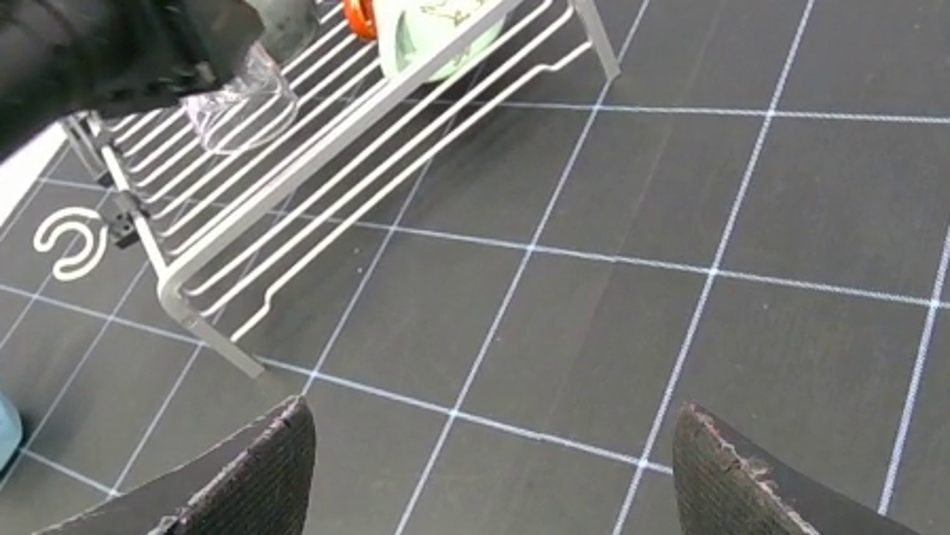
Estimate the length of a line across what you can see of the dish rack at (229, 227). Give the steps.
Real size ≈ 31.0 cm
Edge pixels: (148, 255), (602, 23)
Size in pixels = √((602 - 148)² + (255 - 23)²) = 510 px
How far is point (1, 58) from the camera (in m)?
0.30
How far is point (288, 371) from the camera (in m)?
0.51
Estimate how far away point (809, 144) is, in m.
0.44
